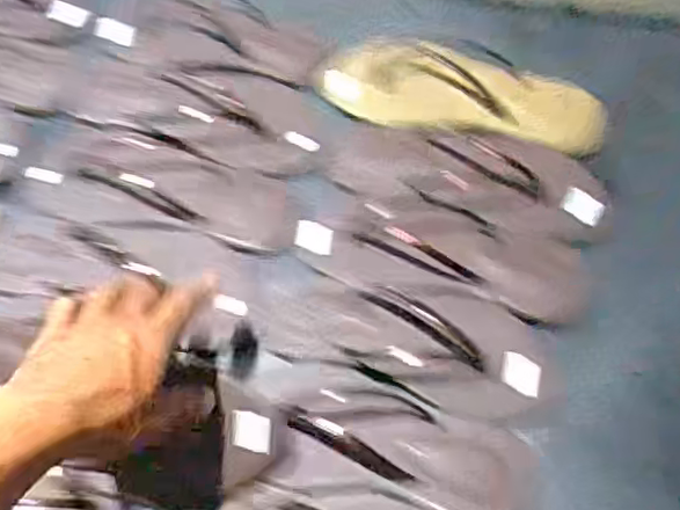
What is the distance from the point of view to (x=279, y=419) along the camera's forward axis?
51.4cm

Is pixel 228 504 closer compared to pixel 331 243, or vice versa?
pixel 228 504

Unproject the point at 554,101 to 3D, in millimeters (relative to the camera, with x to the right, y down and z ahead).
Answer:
(181, -130, 597)

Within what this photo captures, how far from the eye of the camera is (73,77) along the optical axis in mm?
688

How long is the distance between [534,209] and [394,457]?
9.03 inches

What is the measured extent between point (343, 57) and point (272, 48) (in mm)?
70

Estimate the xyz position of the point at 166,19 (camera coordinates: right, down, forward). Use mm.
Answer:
(-175, -237, 711)

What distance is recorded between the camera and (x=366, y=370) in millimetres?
528

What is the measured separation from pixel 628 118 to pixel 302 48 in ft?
0.987

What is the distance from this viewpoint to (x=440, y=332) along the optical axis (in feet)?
1.717

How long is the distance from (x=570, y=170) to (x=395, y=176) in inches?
5.68

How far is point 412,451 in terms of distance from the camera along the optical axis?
0.495m

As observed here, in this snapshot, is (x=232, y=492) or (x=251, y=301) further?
(x=251, y=301)

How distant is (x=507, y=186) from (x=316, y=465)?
27.2 centimetres

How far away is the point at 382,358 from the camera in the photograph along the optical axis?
0.528 m

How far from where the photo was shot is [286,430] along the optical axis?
50.8 cm

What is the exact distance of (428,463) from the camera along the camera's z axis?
48.9 cm

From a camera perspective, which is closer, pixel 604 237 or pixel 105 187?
pixel 604 237

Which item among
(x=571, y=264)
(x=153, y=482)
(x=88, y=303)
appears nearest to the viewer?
(x=88, y=303)

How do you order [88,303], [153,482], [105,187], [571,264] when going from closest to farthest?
[88,303], [153,482], [571,264], [105,187]

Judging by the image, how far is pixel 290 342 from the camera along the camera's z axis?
547 millimetres

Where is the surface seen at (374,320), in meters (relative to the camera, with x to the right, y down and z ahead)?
(0.027, 0.050, 0.545)

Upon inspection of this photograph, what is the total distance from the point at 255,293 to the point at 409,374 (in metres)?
0.143
